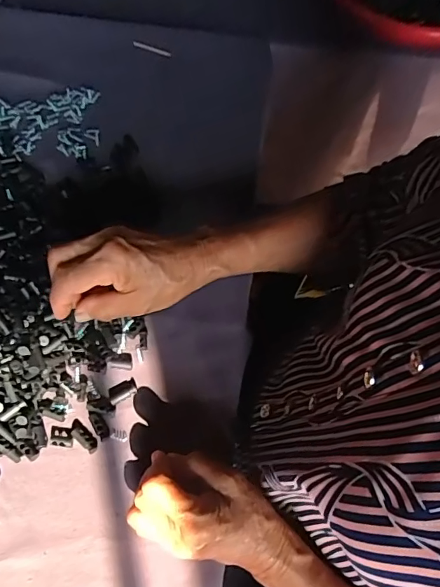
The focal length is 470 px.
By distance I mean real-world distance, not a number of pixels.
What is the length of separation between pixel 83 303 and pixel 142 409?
0.330ft

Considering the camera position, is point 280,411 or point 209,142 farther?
point 209,142

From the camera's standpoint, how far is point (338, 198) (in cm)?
42.3

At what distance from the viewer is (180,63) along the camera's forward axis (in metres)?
0.588

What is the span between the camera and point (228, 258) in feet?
1.288

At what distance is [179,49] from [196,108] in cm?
9.0

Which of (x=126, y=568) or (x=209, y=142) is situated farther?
(x=209, y=142)

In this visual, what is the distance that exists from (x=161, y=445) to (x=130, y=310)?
11.4 centimetres

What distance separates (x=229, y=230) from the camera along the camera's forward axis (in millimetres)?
411

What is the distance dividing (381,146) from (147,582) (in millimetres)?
677

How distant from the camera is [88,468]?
362 mm

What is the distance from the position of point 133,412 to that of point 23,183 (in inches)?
10.38

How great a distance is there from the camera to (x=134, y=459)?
1.211 feet

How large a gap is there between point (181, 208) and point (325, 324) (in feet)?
0.722

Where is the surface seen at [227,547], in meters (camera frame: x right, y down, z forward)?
(0.005, 0.178, 0.297)

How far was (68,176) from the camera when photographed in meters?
0.513

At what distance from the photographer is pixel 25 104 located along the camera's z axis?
1.828 feet

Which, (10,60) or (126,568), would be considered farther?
(10,60)

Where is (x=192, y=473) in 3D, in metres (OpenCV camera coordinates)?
(-0.020, 0.134, 0.322)

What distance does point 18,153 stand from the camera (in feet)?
1.713

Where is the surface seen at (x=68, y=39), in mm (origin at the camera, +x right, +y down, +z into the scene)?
(-175, -271, 608)
